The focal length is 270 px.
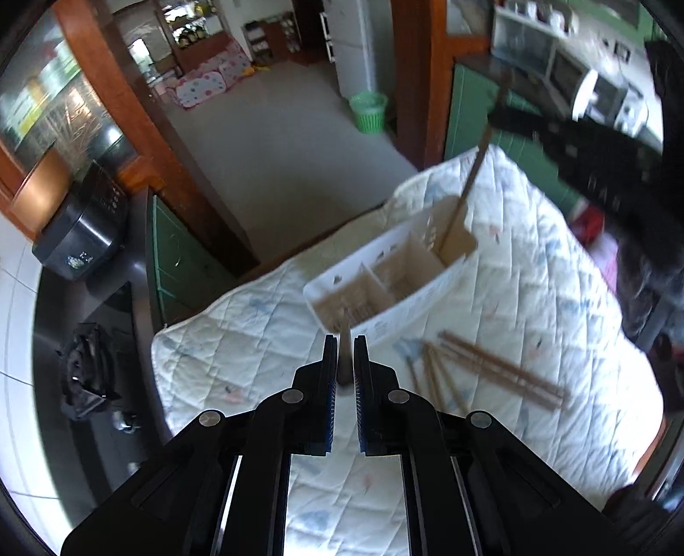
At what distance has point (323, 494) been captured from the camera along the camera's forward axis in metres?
0.27

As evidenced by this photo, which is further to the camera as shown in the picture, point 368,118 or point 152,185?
point 368,118

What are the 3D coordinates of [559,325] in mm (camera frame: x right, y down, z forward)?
(337, 74, 311)

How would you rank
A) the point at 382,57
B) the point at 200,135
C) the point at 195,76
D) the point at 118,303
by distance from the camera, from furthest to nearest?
the point at 195,76
the point at 200,135
the point at 382,57
the point at 118,303

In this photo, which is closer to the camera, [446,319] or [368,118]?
[446,319]

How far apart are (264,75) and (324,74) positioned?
975 mm

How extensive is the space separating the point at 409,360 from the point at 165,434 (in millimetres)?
439

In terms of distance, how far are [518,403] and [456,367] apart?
113mm

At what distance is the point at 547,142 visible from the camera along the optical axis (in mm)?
102

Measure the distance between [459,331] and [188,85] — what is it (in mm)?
3917

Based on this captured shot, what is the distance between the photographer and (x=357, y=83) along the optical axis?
5.370 feet

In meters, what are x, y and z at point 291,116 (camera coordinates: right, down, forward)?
(-0.443, -1.411, 2.023)

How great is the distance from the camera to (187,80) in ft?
7.75

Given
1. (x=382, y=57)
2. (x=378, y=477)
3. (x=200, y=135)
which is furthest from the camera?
(x=200, y=135)

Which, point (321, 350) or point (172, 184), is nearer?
point (321, 350)

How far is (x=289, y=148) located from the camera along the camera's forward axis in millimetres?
1812

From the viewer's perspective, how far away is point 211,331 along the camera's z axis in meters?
0.39

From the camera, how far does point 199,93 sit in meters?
2.53

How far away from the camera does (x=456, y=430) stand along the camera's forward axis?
0.06 meters

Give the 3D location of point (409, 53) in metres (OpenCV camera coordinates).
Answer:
(0.313, -1.049, 0.899)

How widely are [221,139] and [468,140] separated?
207.5cm

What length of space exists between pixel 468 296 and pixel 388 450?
13.54 inches

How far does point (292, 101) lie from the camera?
2.16 metres
